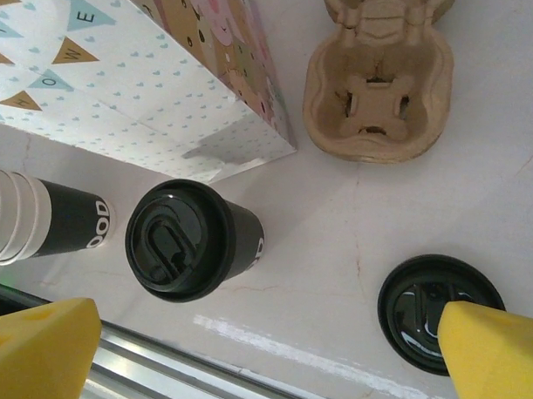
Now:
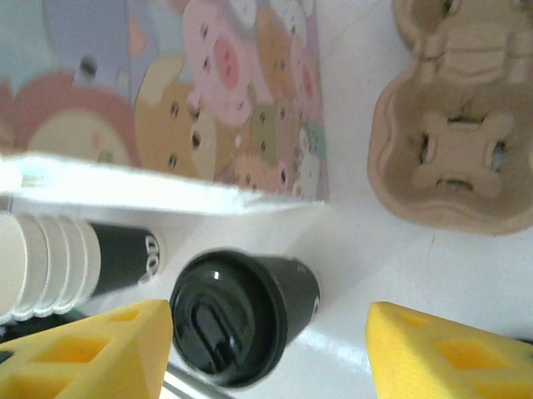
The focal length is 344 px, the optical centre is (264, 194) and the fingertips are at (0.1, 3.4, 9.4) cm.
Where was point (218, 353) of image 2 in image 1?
[173, 264]
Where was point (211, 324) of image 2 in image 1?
[168, 240]
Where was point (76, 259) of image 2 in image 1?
[27, 210]
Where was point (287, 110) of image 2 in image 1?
[254, 55]
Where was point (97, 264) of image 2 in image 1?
[47, 220]
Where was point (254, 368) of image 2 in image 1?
[201, 285]
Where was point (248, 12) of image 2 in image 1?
out of view
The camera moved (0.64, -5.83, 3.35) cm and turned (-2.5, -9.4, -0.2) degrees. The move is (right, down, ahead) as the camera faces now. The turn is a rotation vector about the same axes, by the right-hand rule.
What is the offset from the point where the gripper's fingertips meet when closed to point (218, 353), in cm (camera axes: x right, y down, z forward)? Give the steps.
In image 1: (173, 264)
Lens distortion: small
Without the rotation = (173, 264) rotated by (2.5, 9.4, 0.2) degrees = (232, 246)
Shift in y = 246 - 353 = -107 px
Pixels from centre = 246 - 194 = 52 px
Depth = (focal length * move down - pixels from centre * move ahead) / shift = (344 * (-5.83) - 52 * 3.35) / (-107) = (-2005.52 - 174.2) / (-107) = -2179.72 / (-107) = 20.4 cm
Right of the camera = (x - centre x) * depth / focal length = (218 - 264) * 20.4 / 344 = -2.7 cm
Down from the camera = (y - centre y) * depth / focal length = (353 - 194) * 20.4 / 344 = 9.4 cm
From the fingertips = (right, down, depth) - fingertips = (-2.7, 9.4, 20.4) - (0.1, 3.4, 9.4) = (-2.8, 6.0, 11.0) cm
Would closing now pinch that exact spot? no
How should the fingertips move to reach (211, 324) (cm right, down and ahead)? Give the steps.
In image 1: (168, 240)
Lens distortion: small
Without the rotation = (168, 240) rotated by (2.5, 9.4, 0.2) degrees = (227, 223)
Shift in y = 223 - 324 = -101 px
Pixels from centre = 223 - 194 = 29 px
Depth = (focal length * move down - pixels from centre * move ahead) / shift = (344 * (-5.83) - 29 * 3.35) / (-101) = (-2005.52 - 97.15) / (-101) = -2102.67 / (-101) = 20.8 cm
Right of the camera = (x - centre x) * depth / focal length = (211 - 264) * 20.8 / 344 = -3.2 cm
Down from the camera = (y - centre y) * depth / focal length = (324 - 194) * 20.8 / 344 = 7.9 cm
From the fingertips = (right, down, depth) - fingertips = (-3.2, 7.9, 20.8) - (0.1, 3.4, 9.4) = (-3.3, 4.5, 11.4) cm
Would closing now pinch that exact spot? no
